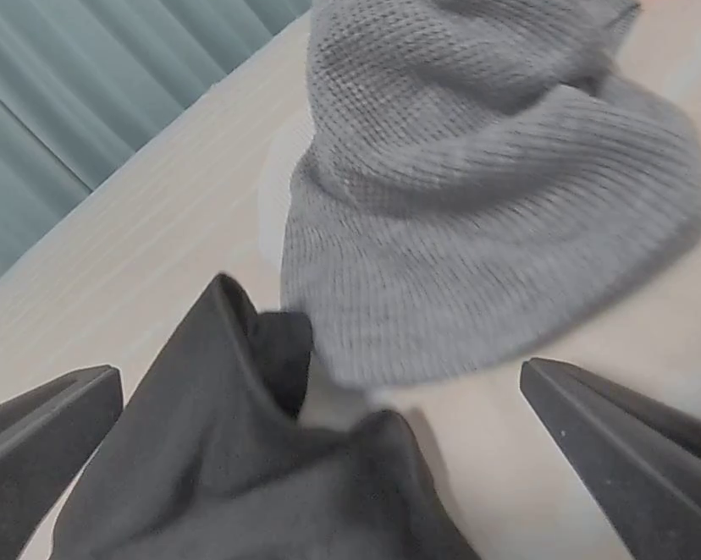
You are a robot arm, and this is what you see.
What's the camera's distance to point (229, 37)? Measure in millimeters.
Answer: 1131 millimeters.
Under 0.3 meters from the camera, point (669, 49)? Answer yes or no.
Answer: yes
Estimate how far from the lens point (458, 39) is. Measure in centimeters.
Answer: About 11.5 centimeters.
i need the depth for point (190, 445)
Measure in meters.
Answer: 0.137 meters.
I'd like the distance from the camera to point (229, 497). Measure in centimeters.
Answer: Point (229, 497) sits about 13.1 centimeters away.
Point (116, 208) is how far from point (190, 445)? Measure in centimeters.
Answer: roughly 65.6 centimeters
